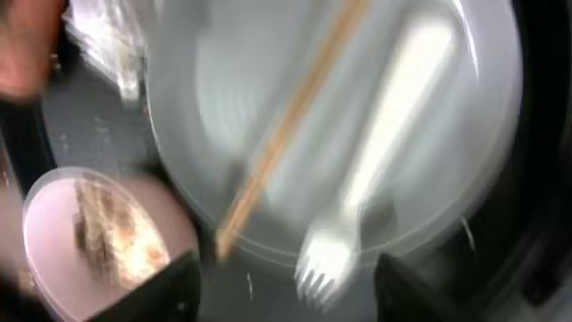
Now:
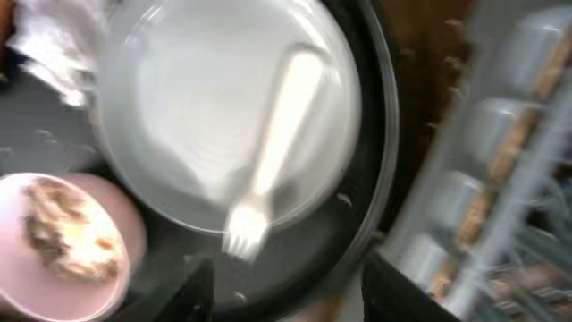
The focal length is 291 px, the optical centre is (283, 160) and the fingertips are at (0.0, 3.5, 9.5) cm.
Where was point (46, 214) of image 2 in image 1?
[94, 213]
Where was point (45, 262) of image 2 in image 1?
[89, 263]
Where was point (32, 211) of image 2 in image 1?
[80, 209]
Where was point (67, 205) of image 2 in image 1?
[115, 206]
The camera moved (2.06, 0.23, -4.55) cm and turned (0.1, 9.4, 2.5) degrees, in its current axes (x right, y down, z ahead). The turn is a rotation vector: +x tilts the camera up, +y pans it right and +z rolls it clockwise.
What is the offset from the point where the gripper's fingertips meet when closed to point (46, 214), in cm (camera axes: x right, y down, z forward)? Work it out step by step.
Same point in image 1: (94, 213)
Lens distortion: small
Without the rotation = (94, 213) rotated by (-0.1, -9.4, -2.5) degrees = (20, 231)
Disparity in x = 20 − 46 = -26 px
Pixels from centre = 20 − 283 = -263 px
Depth = (focal length × move right − pixels from centre × move ahead) / disparity = (291 × 2.06 − (-263) × (-4.55)) / (-26) = (599.46 − 1196.65) / (-26) = -597.19 / (-26) = 23.0 cm
Right of the camera ≈ -18.9 cm
Down from the camera ≈ 4.4 cm
From the fingertips = (right, down, depth) − fingertips = (-18.9, 4.4, 23.0) − (0.0, 3.5, 9.5) = (-18.9, 0.9, 13.5) cm
Is that point where the fingertips would close? no
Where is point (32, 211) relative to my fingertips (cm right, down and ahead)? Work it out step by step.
Same point in image 1: (80, 209)
Lens distortion: small
Without the rotation = (80, 209) rotated by (-0.1, -9.4, -2.5) degrees = (2, 228)
Disparity in x = 2 − 32 = -30 px
Pixels from centre = 2 − 283 = -281 px
Depth = (focal length × move right − pixels from centre × move ahead) / disparity = (291 × 2.06 − (-281) × (-4.55)) / (-30) = (599.46 − 1278.55) / (-30) = -679.09 / (-30) = 22.6 cm
Right of the camera ≈ -19.7 cm
Down from the camera ≈ 4.1 cm
From the fingertips = (right, down, depth) − fingertips = (-19.7, 4.1, 22.6) − (0.0, 3.5, 9.5) = (-19.7, 0.6, 13.1) cm
Is that point where the fingertips would close? no
